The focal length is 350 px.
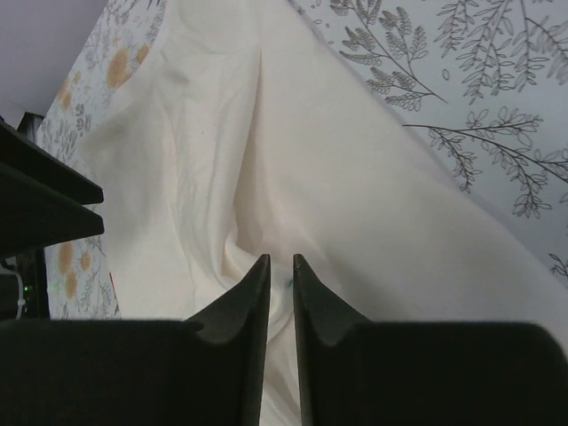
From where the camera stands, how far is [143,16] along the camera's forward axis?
0.361 meters

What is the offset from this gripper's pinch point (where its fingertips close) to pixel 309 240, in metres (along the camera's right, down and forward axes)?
(0.015, -0.007, 0.037)

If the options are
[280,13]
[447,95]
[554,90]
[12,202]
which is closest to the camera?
[554,90]

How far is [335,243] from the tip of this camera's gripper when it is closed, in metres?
0.039

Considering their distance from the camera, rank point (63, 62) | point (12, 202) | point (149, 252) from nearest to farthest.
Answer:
point (12, 202), point (149, 252), point (63, 62)

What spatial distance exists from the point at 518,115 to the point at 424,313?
0.089m

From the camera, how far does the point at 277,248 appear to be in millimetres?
199

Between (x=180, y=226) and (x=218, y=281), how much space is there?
72 millimetres

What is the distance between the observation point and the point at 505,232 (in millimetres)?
134

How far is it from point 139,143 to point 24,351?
0.319 meters

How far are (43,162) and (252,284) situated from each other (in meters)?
0.225

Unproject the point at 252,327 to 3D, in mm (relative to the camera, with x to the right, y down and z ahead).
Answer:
(-7, 24, 77)

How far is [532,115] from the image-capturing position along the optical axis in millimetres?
134

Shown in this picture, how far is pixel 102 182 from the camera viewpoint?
13.87 inches

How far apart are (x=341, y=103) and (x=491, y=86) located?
72mm

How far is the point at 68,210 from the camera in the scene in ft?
0.702

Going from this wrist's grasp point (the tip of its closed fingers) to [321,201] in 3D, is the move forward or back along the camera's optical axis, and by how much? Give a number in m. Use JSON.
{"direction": "forward", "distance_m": 0.038}

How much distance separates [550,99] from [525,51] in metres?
0.023

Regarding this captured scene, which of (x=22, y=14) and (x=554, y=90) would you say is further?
(x=22, y=14)

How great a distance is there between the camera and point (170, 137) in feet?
0.954

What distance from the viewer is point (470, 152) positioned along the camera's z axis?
0.480 ft

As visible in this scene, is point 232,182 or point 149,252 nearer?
point 232,182

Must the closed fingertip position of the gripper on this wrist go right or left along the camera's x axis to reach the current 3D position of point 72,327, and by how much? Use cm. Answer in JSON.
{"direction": "left", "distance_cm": 1.9}

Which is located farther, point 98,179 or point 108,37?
point 108,37

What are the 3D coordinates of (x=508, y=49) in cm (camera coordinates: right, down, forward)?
(9.3, -7.0, 14.3)

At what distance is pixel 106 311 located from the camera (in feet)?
1.046

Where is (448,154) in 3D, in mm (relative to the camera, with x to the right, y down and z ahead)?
(72, -27, 152)
